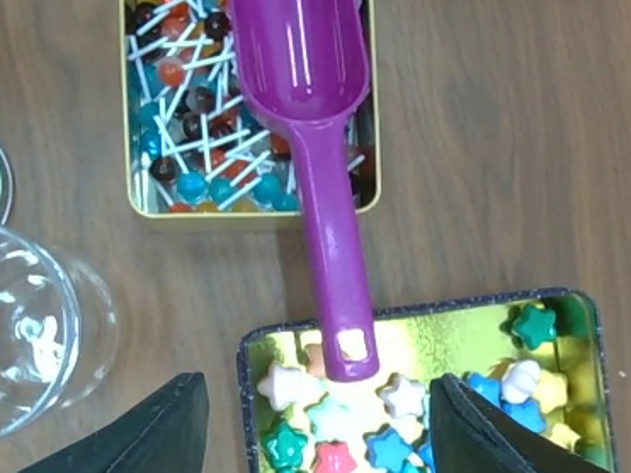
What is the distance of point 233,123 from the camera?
344mm

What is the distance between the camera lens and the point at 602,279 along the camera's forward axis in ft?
1.217

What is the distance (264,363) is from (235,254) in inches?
2.32

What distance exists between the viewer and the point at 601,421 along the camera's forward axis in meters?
0.321

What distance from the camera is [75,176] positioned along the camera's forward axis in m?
0.349

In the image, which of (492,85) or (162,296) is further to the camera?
(492,85)

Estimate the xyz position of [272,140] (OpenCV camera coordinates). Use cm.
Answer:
(-2.1, -4.8, 34.4)

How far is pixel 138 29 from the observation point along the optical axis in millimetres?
343

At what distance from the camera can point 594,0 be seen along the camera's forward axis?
15.47 inches

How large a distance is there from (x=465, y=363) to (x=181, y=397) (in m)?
0.249

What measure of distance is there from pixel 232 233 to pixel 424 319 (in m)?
0.110

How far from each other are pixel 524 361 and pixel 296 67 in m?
0.184

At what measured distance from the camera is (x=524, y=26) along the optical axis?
1.267 ft

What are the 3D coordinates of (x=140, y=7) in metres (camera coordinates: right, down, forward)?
(-0.088, -0.114, 0.347)

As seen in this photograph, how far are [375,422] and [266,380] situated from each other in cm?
6.1

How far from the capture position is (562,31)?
38.8 centimetres

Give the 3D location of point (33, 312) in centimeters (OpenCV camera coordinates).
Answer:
(-14.2, 3.8, 33.5)

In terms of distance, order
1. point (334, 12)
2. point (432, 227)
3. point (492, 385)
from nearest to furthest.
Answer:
point (334, 12)
point (492, 385)
point (432, 227)

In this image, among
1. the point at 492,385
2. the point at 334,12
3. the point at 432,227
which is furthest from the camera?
the point at 432,227

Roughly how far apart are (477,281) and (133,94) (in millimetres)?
201

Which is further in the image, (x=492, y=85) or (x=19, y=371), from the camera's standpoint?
(x=492, y=85)

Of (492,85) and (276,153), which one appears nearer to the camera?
(276,153)

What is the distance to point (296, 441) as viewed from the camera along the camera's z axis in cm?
32.2
